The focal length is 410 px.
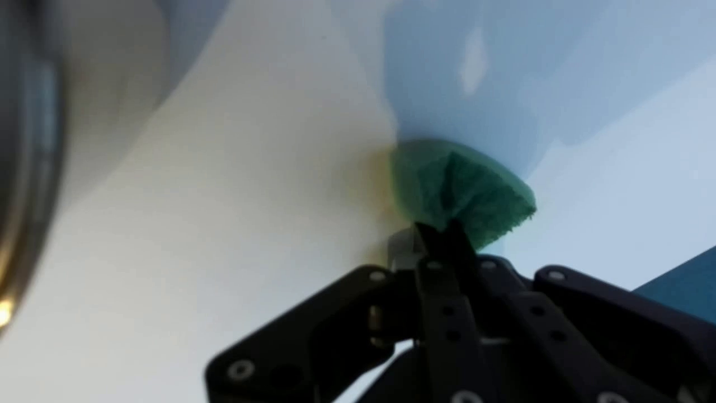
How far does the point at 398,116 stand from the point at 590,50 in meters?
0.08

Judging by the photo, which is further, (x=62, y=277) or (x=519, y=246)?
(x=519, y=246)

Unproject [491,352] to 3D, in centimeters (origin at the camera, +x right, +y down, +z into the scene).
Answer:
(3.0, 3.4, 9.3)

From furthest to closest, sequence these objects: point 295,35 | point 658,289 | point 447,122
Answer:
point 658,289
point 447,122
point 295,35

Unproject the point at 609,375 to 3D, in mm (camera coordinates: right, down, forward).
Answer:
(45, 31, 75)

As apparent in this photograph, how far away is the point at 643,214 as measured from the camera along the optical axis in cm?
20.0

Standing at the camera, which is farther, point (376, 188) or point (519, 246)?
point (519, 246)

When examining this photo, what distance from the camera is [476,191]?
6.20 inches

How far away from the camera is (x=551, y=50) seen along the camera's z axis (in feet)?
0.52

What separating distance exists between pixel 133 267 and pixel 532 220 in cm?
17.5

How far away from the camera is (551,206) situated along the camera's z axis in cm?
18.9

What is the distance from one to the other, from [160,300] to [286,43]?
0.12m

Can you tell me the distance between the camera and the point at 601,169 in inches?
7.29

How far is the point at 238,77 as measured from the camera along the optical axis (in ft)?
0.47

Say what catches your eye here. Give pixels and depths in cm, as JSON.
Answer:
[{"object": "sponge", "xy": [487, 196], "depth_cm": 15.9}]

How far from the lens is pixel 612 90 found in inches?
6.67

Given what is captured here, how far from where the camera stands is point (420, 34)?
14.8 cm

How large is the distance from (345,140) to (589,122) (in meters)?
0.10
